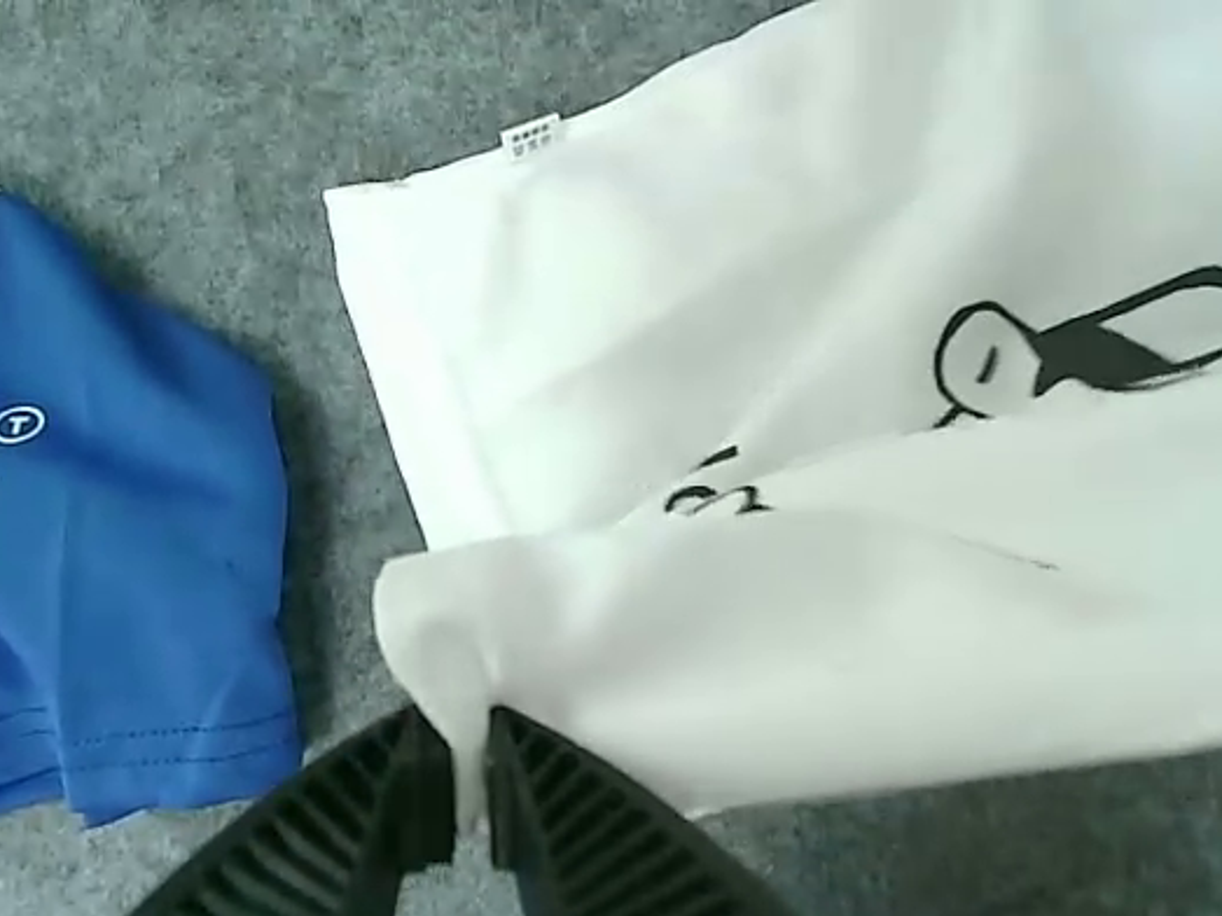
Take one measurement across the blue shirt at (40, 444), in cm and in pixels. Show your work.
Real size ≈ 14.7 cm
Endpoints: (40, 213), (40, 802)
Size in pixels = 802 − 213 = 589 px
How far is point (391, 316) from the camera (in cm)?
25.9
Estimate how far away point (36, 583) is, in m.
0.234
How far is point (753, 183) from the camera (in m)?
0.243
